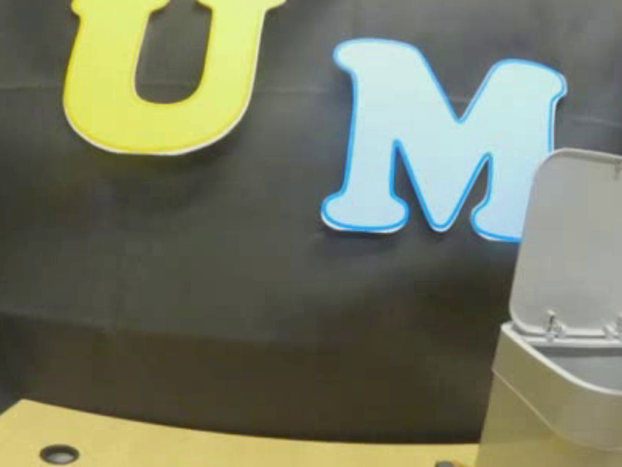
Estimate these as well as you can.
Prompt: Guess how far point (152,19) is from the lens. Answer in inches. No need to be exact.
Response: roughly 28 in

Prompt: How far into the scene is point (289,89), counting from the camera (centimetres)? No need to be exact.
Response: roughly 72 cm

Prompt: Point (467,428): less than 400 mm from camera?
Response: nope

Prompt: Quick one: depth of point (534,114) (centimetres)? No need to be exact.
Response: roughly 74 cm

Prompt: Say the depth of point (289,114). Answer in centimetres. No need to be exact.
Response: roughly 72 cm

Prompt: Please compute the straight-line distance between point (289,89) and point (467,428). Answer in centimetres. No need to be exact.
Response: roughly 69 cm

